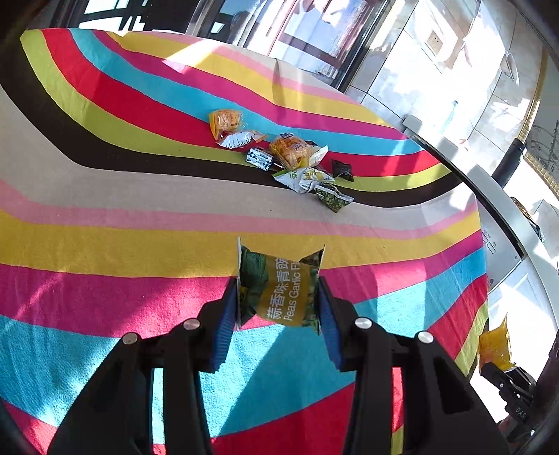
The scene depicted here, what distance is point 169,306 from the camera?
0.393 ft

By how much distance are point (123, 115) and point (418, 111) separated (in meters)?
0.930

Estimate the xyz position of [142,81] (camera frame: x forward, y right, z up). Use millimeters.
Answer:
(229, -215, 234)

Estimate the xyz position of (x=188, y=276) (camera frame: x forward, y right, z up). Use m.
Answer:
(0.141, -0.064, -0.033)

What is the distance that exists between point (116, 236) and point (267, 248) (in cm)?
13.1

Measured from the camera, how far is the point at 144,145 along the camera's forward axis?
22.2 cm

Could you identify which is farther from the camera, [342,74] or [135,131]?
[342,74]

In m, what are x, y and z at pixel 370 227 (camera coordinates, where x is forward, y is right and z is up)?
(0.314, 0.144, 0.004)

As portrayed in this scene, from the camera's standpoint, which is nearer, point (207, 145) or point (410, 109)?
point (207, 145)

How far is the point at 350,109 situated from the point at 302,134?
0.543ft

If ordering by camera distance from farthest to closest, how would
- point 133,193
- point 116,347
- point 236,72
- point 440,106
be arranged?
point 440,106 → point 236,72 → point 133,193 → point 116,347

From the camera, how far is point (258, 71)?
348 millimetres

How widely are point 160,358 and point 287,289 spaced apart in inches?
2.73

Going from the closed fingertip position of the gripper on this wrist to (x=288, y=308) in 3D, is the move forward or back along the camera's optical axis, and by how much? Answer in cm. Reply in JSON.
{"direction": "back", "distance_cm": 2.8}

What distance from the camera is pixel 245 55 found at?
319 millimetres

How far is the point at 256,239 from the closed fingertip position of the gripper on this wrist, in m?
0.073

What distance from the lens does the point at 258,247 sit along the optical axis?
7.49 inches

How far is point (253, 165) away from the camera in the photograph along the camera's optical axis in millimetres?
300

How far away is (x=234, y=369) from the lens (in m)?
0.109

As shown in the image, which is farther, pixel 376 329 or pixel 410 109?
pixel 410 109

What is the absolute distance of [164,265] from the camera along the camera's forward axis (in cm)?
13.8

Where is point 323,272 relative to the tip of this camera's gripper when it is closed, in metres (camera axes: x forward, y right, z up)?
(0.068, 0.043, -0.006)

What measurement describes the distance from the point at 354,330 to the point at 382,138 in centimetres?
58.8

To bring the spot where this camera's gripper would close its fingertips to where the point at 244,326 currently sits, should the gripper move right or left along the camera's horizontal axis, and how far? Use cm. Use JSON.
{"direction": "left", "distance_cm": 2.3}

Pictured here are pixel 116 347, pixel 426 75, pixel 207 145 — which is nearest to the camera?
pixel 116 347

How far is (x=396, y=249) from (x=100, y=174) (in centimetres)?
40.6

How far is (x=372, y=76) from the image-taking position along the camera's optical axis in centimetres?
51.8
